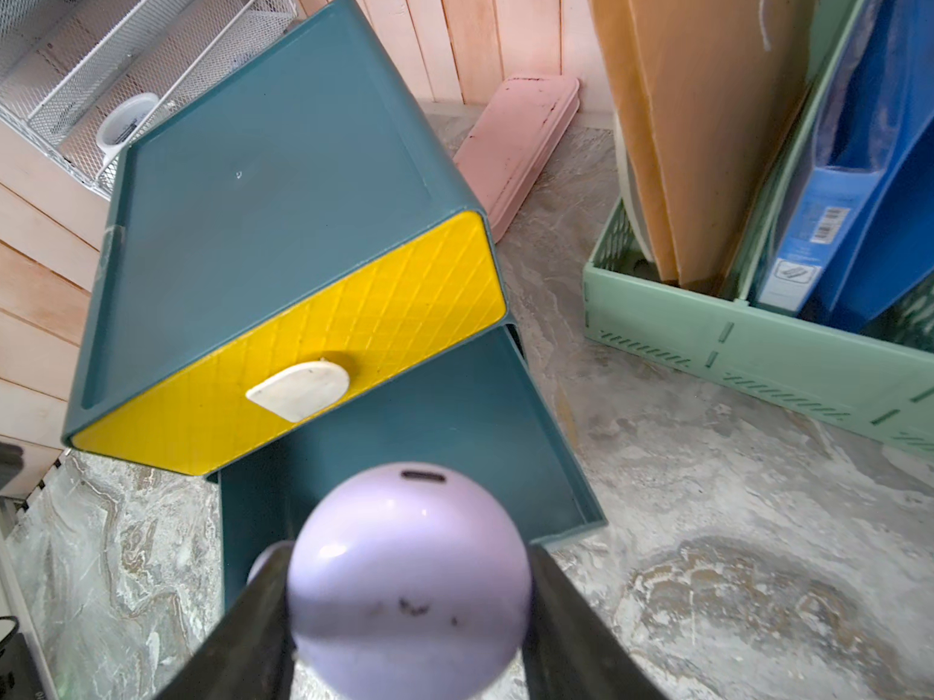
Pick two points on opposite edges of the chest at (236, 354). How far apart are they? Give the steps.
Actual size ~ 18.5 cm
Opposite edges: (65, 422), (498, 251)
Size in the image = sqrt((498 - 65)**2 + (422 - 251)**2) = 466 px
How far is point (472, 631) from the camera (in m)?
0.075
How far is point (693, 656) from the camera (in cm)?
23.0
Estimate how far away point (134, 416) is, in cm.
16.6
